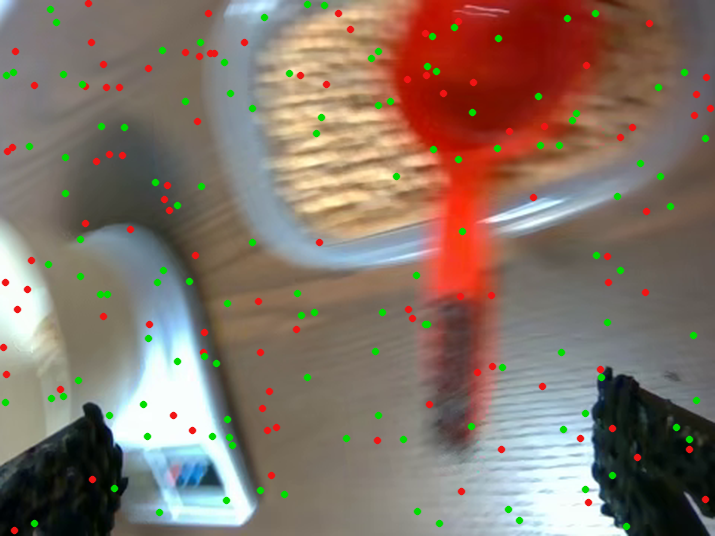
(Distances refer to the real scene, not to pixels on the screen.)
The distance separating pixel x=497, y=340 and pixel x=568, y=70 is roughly 12 centimeters.
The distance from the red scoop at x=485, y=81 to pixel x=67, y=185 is 38 centimeters.
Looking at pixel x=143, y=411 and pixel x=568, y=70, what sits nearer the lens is pixel x=568, y=70.
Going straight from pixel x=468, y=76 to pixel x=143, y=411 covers 31 centimeters.
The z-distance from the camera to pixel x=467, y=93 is 16 centimeters.
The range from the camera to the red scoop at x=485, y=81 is 16 centimeters.
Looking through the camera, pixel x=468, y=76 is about 16 centimeters away.
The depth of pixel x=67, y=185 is 40 centimeters.
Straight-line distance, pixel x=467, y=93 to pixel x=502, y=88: 1 centimeter.
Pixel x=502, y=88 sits 16 centimeters from the camera.
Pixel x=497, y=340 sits 23 centimeters from the camera.
